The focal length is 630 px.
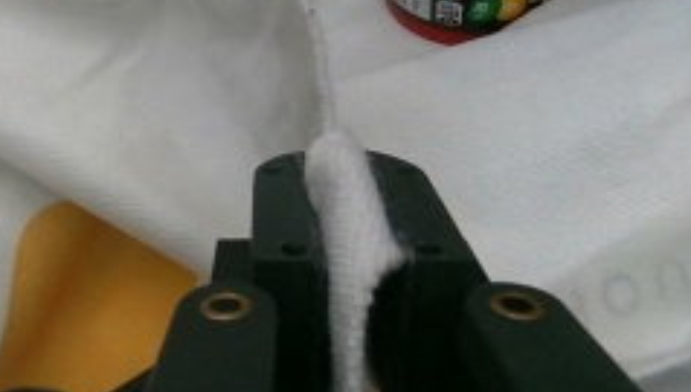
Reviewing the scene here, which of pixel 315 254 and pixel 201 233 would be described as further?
pixel 201 233

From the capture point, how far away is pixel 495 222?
5.36 inches

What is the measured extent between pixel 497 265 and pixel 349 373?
5.8 cm

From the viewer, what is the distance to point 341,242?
0.087 meters

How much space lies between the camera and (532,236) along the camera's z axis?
13.4 centimetres

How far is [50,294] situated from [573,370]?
0.424 feet

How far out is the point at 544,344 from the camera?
0.223 ft

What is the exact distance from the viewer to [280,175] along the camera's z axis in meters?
0.103

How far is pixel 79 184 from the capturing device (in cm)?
14.0

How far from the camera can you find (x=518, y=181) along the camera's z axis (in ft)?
0.459

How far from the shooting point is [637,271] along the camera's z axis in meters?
0.134

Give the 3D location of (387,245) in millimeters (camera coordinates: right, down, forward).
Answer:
(5, 6, 85)

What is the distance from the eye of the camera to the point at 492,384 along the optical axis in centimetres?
6.7

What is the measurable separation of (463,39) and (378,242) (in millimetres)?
141

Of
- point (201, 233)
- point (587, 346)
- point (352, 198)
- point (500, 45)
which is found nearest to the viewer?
point (587, 346)

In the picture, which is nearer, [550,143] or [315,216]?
[315,216]

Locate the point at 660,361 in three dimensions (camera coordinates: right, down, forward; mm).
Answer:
(58, 31, 127)

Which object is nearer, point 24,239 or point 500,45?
point 24,239

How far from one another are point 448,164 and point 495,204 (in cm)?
1.4

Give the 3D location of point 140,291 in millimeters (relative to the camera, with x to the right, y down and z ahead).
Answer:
(-54, 25, 161)

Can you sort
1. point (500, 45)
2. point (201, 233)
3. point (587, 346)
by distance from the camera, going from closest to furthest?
point (587, 346) < point (201, 233) < point (500, 45)

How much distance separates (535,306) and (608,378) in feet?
0.040
